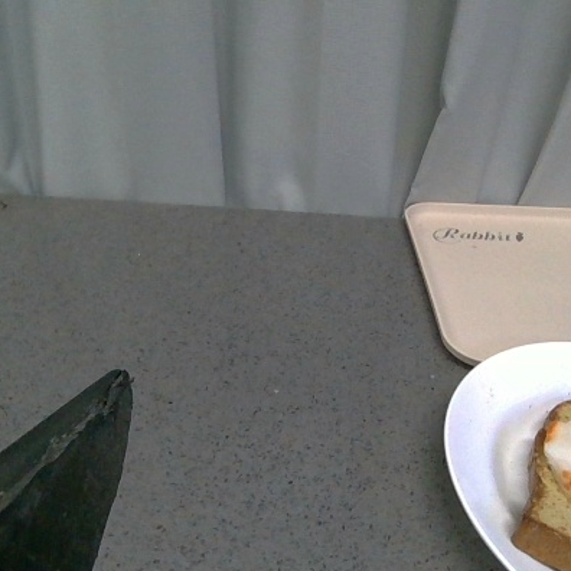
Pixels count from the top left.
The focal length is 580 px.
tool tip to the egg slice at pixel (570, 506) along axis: 4.9 inches.
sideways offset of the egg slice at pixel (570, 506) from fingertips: Right: 5.0 inches.
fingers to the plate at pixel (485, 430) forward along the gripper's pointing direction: 7.6 inches.
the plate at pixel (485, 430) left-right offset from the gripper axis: Right: 4.0 inches.
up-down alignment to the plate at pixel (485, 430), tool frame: Down: 7.8 inches.
